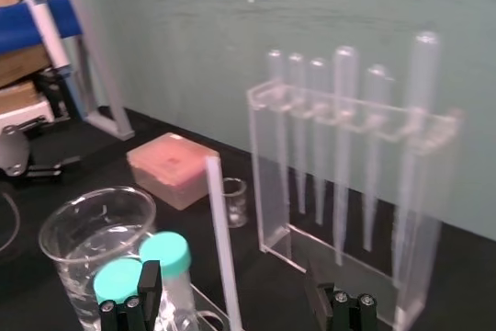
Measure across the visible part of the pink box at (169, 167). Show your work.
True span ≈ 9.6 cm
Edges: (157, 196), (182, 138)
Span in the image = √((182 − 157)² + (196 − 138)²) = 63 px
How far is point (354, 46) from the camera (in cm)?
66.7
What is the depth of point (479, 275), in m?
0.335
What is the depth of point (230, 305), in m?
0.216
